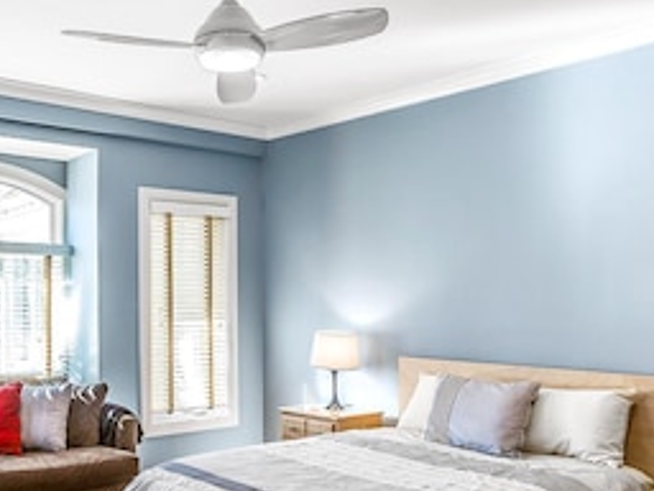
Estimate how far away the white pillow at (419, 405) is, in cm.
452.7
